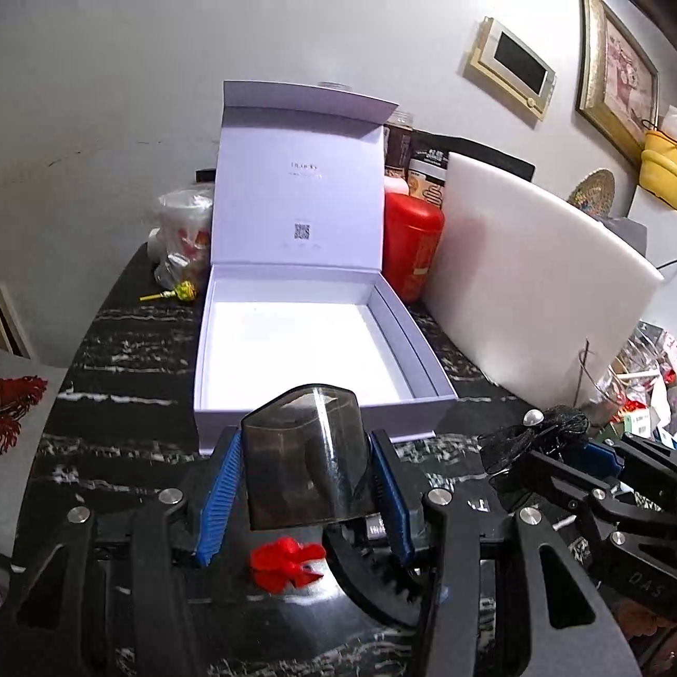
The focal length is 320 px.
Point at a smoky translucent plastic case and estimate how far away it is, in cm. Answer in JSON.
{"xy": [303, 459], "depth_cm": 9.2}
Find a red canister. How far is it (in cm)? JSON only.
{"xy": [410, 250], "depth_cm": 40.6}
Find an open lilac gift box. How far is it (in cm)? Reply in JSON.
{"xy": [417, 359], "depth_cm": 32.9}
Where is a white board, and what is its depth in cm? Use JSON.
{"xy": [533, 281], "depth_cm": 29.4}
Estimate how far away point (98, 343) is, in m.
0.330
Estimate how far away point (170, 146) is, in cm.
45.3
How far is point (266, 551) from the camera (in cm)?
17.2
